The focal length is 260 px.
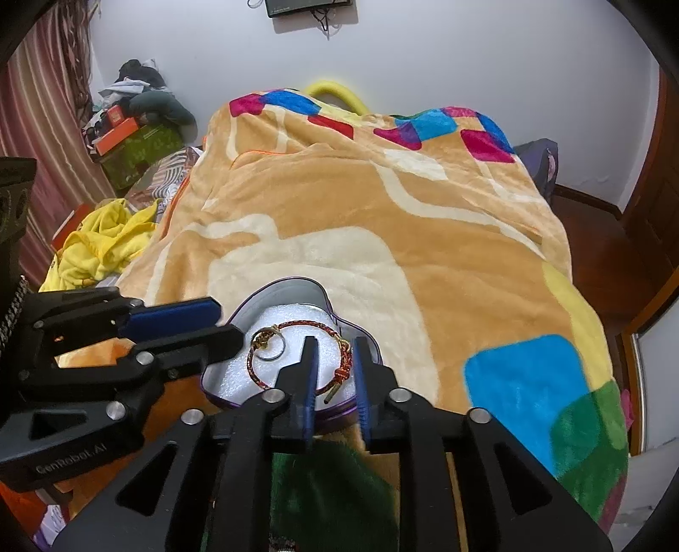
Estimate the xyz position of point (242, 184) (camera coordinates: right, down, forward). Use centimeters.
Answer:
(-10.7, -11.8, 29.2)

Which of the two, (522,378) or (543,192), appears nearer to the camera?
(522,378)

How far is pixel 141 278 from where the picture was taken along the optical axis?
0.758 feet

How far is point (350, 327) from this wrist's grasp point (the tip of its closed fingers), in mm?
24

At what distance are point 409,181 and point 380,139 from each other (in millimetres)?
333

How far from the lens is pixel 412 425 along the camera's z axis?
0.208 ft

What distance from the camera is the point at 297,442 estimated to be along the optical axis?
6.4 centimetres

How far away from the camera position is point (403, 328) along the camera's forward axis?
0.169 metres

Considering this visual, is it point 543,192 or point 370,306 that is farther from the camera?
point 543,192

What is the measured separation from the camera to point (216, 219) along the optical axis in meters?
0.268

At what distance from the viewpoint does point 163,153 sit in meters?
1.268

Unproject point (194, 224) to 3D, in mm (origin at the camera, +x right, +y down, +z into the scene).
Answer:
(-156, -65, 267)

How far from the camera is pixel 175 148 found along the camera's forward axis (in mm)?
1366

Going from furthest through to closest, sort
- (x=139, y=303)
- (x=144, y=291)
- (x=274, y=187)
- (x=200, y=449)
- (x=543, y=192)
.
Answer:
(x=543, y=192)
(x=274, y=187)
(x=144, y=291)
(x=139, y=303)
(x=200, y=449)

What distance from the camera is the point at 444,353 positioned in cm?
15.2

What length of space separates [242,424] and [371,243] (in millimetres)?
181

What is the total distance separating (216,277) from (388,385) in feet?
0.602

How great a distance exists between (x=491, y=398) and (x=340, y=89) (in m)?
1.383

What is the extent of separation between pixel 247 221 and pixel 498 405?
26.5 centimetres

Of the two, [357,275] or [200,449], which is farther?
[357,275]

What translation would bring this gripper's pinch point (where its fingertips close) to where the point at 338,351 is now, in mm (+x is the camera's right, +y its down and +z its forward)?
(4, 5, 20)

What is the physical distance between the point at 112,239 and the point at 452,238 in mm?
606

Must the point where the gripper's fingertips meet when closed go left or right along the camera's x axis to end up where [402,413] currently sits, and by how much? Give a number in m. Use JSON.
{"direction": "right", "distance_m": 0.021}

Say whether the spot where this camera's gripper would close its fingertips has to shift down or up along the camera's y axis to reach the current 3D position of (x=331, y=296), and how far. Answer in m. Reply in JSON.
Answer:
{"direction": "up", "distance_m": 0.025}

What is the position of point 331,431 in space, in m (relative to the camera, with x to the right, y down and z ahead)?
(0.000, 0.083, 0.127)

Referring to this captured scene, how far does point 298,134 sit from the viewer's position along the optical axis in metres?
0.456

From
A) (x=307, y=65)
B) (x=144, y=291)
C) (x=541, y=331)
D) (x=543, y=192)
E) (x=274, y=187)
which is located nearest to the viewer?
(x=541, y=331)
